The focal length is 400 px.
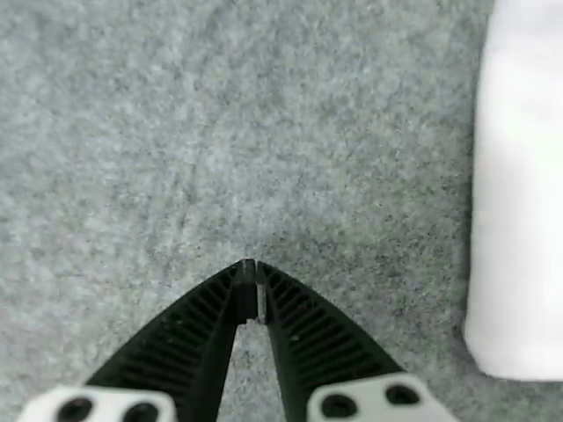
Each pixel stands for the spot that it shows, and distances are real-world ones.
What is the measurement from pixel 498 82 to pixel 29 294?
0.168 m

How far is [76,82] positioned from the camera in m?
0.128

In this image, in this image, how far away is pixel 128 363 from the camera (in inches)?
3.33

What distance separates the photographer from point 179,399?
0.252 ft

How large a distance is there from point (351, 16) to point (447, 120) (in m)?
0.043

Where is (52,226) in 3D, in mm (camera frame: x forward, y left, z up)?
(136, 74, -7)

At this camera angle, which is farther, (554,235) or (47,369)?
(47,369)

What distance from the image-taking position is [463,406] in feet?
0.459

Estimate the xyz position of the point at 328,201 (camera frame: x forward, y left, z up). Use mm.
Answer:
(130, -19, 1)

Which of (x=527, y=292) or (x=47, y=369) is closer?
(x=527, y=292)

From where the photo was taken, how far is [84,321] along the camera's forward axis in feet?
0.461

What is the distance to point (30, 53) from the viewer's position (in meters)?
0.127

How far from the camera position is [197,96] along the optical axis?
0.416ft

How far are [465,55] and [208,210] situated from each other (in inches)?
3.69

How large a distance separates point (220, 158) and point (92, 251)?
0.054 m

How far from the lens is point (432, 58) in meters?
0.122
